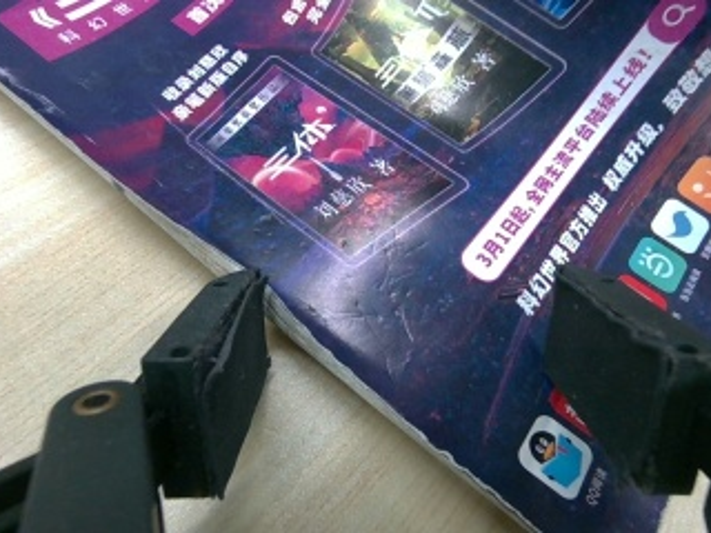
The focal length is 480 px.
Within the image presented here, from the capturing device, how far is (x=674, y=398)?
0.194 ft

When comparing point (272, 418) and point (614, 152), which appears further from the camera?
point (614, 152)

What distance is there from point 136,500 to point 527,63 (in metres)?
0.144

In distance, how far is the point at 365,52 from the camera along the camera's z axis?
0.450 ft

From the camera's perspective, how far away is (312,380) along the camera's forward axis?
10.6cm

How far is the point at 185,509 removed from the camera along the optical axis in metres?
0.090

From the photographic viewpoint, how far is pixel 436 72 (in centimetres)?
13.6

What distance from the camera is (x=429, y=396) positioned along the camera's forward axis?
0.299 ft

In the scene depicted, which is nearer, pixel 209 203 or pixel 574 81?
pixel 209 203

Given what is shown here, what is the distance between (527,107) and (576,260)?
4.9cm

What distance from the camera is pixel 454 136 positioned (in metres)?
0.124

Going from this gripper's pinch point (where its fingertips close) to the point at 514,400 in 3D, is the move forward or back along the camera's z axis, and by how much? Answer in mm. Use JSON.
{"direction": "back", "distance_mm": 21}

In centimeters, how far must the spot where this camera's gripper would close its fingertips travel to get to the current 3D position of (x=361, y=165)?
3.4

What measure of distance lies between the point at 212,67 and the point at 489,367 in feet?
0.337

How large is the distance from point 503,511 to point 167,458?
0.060m

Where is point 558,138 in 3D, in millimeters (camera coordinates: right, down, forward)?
(55, -34, 127)

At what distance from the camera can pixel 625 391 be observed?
0.221ft

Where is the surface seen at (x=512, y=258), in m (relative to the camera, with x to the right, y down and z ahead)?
(0.035, -0.002, 0.106)

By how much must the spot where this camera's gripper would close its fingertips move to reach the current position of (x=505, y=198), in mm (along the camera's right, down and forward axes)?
(23, -24, 2)

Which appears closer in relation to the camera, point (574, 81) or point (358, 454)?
point (358, 454)

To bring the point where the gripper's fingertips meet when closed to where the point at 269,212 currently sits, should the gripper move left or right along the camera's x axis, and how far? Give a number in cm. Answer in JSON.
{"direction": "left", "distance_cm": 3.1}

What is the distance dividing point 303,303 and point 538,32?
11.5cm

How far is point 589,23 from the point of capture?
0.150 meters

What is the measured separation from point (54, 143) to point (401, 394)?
115mm

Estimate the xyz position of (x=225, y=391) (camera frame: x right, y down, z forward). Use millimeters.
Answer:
(-19, 19, 72)
